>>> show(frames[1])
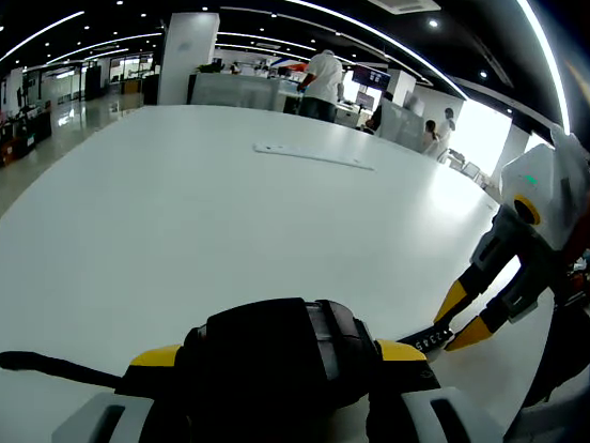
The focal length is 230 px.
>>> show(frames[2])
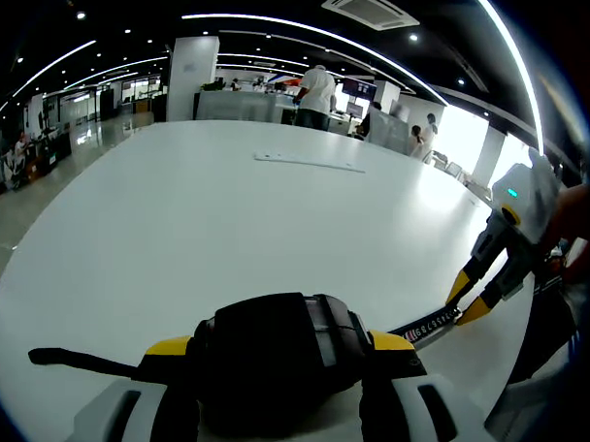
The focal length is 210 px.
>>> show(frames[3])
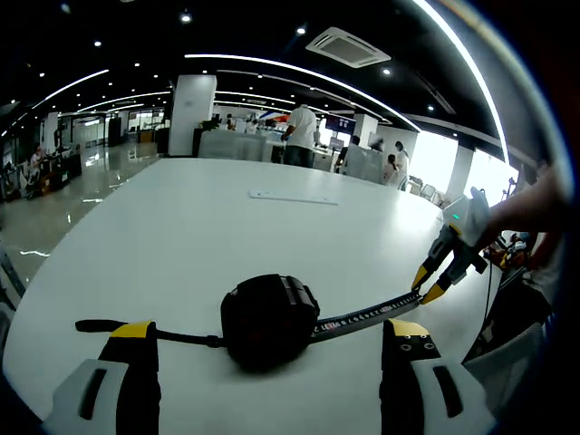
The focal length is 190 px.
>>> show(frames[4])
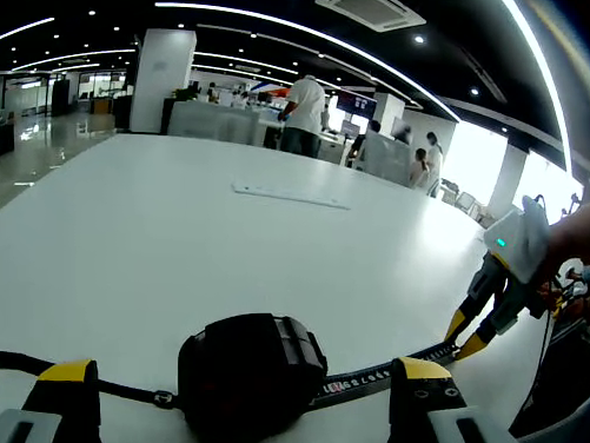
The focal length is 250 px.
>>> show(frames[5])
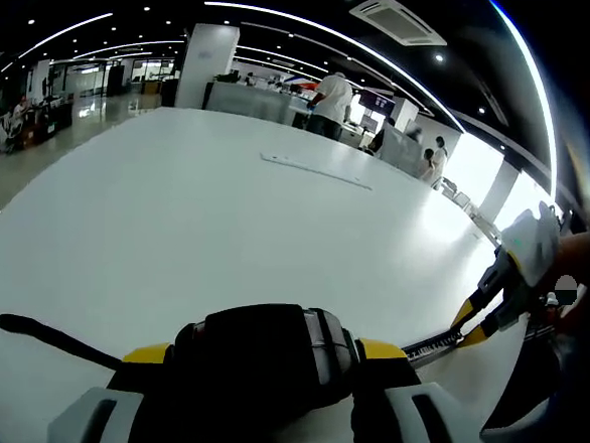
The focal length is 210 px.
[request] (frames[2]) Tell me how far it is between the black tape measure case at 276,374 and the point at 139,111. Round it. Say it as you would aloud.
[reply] six hundred sixty-seven centimetres
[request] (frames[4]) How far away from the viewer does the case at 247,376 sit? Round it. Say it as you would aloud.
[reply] ten centimetres
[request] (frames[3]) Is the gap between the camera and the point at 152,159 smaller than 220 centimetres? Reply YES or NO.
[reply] NO
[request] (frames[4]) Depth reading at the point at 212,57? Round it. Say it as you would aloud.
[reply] five hundred twenty-one centimetres
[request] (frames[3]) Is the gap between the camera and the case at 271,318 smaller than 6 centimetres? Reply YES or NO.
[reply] NO
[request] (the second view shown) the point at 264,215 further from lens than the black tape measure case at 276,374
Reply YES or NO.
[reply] YES
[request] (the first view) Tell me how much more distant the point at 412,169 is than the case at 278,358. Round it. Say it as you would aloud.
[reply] sixty-five centimetres
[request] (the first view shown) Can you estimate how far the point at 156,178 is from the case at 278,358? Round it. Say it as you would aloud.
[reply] thirty-one centimetres
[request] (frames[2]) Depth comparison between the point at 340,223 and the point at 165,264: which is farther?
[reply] the point at 340,223
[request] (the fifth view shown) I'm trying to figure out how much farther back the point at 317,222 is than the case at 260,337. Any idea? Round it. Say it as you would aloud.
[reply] twenty-four centimetres
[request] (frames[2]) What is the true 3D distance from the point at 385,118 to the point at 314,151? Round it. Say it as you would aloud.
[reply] one hundred sixteen centimetres
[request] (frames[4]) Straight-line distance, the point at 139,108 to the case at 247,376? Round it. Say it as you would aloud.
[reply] six hundred two centimetres
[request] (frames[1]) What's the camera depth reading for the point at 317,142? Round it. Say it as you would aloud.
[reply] sixty-two centimetres
